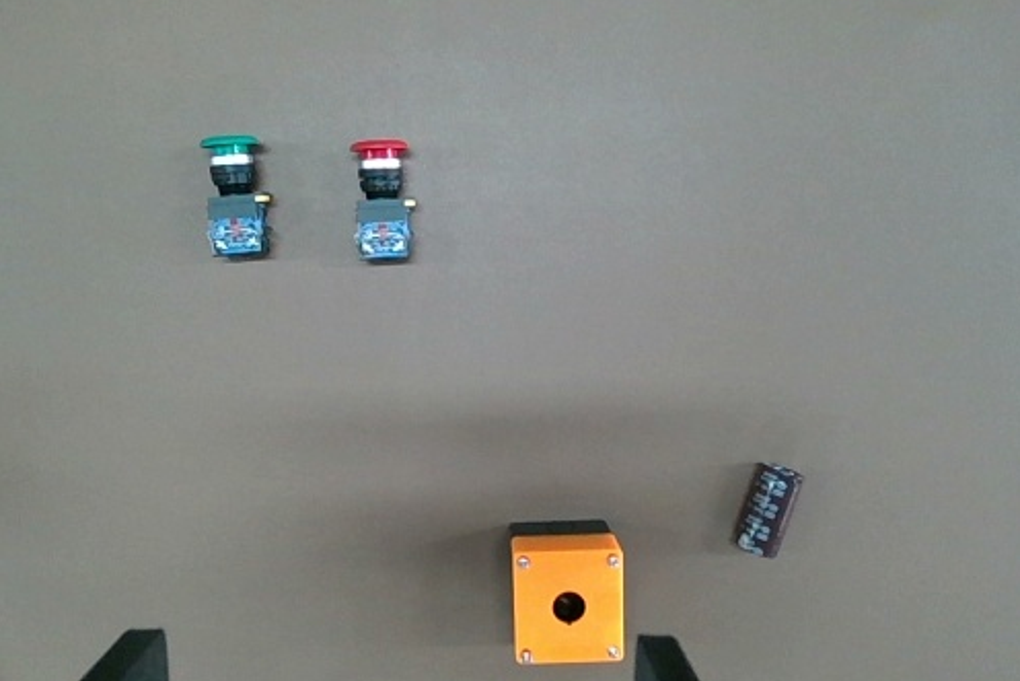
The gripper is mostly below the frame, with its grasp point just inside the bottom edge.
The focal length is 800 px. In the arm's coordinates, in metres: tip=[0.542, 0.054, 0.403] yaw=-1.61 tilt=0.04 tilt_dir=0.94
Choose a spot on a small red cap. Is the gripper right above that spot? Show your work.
Small red cap: at (371, 147)
Going straight down, the gripper lands at: (459, 394)
Error right in the picture ≈ -0.055 m
Error up in the picture ≈ 0.169 m
Picture right, in the arm's axes = (cos(yaw), sin(yaw)) = (cos(-1.61), sin(-1.61)) = (-0.039, -0.999)
Picture up, in the arm's axes = (-sin(yaw), cos(yaw)) = (0.999, -0.039)
Move = error right × picture right + error up × picture up = -0.055 × (-0.039, -0.999) + 0.169 × (0.999, -0.039) = (0.171, 0.048) m
Target = tip + move = (0.542, 0.054) + (0.171, 0.048) = (0.713, 0.102) m
Length of the move = √(0.171² + 0.048²) = 0.178 m
Lined up (within 0.02 m)? 0.178 ≥ 0.02, so no
